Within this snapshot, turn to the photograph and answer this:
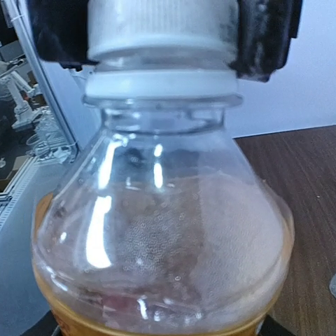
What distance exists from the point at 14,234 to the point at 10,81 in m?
0.94

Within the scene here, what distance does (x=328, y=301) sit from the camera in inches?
11.45

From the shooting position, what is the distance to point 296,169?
0.54m

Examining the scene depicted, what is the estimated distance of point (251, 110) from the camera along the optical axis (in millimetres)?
693

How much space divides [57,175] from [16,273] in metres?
0.37

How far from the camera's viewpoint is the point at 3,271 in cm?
46.4

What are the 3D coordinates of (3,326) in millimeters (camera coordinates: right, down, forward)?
(-348, 346, 344)

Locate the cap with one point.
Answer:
(158, 24)

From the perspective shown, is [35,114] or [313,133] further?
[35,114]

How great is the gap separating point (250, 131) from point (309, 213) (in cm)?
37.0

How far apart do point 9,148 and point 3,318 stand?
3.20 meters

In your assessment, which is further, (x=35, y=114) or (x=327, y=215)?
(x=35, y=114)

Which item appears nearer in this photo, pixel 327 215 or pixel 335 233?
pixel 335 233

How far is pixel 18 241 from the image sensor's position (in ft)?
1.76

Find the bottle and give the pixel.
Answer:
(158, 231)

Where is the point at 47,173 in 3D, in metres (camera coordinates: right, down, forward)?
(-0.424, 0.019, 0.768)

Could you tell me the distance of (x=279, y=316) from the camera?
0.989 feet

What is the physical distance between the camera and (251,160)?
0.61 m

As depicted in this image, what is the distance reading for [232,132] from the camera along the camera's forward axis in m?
0.74
